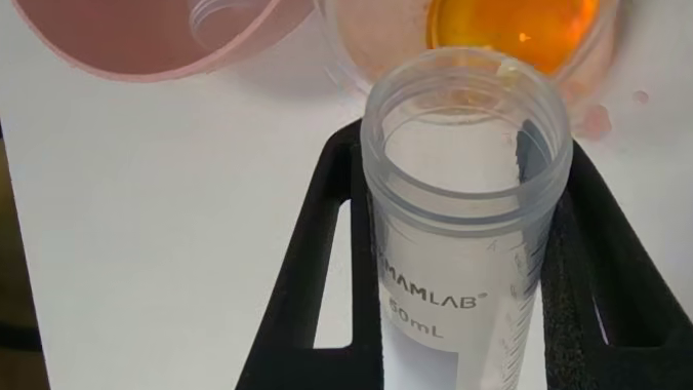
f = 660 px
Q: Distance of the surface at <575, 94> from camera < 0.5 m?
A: yes
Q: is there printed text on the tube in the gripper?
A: Yes, there's printing on its side.
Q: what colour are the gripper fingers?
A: black
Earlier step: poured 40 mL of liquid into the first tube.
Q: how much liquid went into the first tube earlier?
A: 40 mL
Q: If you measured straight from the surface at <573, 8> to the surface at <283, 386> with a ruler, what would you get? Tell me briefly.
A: From the surface at <573, 8> to the surface at <283, 386> it is 0.222 m.
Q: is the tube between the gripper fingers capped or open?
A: open, no cap on
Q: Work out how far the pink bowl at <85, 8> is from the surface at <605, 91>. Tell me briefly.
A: From the pink bowl at <85, 8> to the surface at <605, 91> it is 0.216 m.
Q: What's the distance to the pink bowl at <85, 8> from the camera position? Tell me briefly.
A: Along the camera's viewing axis, the pink bowl at <85, 8> is 0.282 m out.
